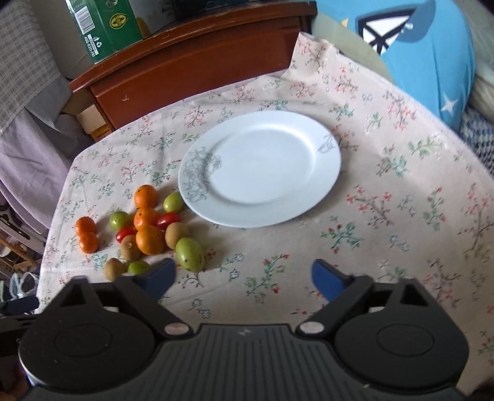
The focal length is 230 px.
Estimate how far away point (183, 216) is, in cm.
26.9
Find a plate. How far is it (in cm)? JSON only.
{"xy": [262, 166], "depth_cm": 28.4}
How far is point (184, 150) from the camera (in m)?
0.345
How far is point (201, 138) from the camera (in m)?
0.330
